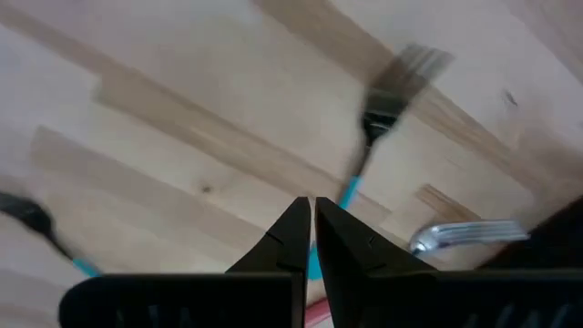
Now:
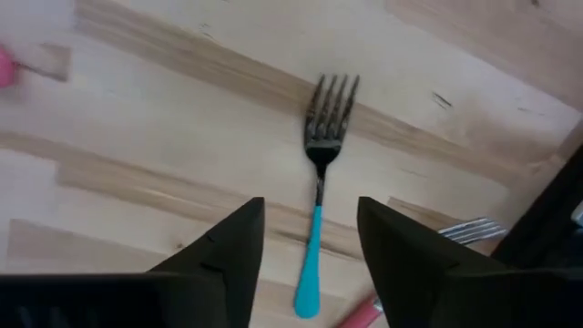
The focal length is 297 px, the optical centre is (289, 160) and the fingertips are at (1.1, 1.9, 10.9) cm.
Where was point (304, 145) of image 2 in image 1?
[361, 112]
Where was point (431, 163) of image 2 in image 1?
[477, 159]
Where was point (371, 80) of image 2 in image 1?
[452, 63]
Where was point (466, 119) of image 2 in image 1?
[526, 125]
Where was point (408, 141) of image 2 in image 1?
[463, 133]
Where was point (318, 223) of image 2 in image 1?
[350, 193]
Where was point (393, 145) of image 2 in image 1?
[448, 133]
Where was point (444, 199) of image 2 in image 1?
[476, 196]
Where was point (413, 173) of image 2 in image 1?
[456, 165]
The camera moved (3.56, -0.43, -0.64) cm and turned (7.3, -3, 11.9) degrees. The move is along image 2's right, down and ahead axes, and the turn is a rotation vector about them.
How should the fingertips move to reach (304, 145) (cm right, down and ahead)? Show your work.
Match in image 1: (361, 112)
Lens distortion: small
Corrected for the turn = (361, 112) rotated by (-7.3, 3, -11.9) degrees = (369, 134)
Parallax in x = 369 - 304 = 65 px
Pixels from centre = 369 - 289 = 80 px
Depth = (focal length × move right - pixels from centre × move ahead) / parallax = (297 × 3.56 - 80 × (-0.64)) / 65 = (1057.32 - (-51.2)) / 65 = 1108.52 / 65 = 17.1 cm
Right of the camera = (x - centre x) × depth / focal length = (304 - 289) × 17.1 / 297 = 0.9 cm
Down from the camera = (y - centre y) × depth / focal length = (145 - 160) × 17.1 / 297 = -0.9 cm
From the fingertips = (right, down, depth) - fingertips = (0.9, -0.9, 17.1) - (1.1, 1.9, 10.9) = (-0.2, -2.8, 6.2) cm
Between the fingers? no
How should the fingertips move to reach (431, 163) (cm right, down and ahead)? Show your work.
Match in image 1: (477, 159)
Lens distortion: small
Corrected for the turn = (477, 159) rotated by (-7.3, 3, -11.9) degrees = (499, 155)
Parallax in x = 499 - 431 = 68 px
Pixels from centre = 499 - 289 = 210 px
Depth = (focal length × move right - pixels from centre × move ahead) / parallax = (297 × 3.56 - 210 × (-0.64)) / 68 = (1057.32 - (-134.4)) / 68 = 1191.72 / 68 = 17.5 cm
Right of the camera = (x - centre x) × depth / focal length = (431 - 289) × 17.5 / 297 = 8.4 cm
Down from the camera = (y - centre y) × depth / focal length = (163 - 160) × 17.5 / 297 = 0.2 cm
From the fingertips = (right, down, depth) - fingertips = (8.4, 0.2, 17.5) - (1.1, 1.9, 10.9) = (7.3, -1.7, 6.6) cm
Between the fingers? no
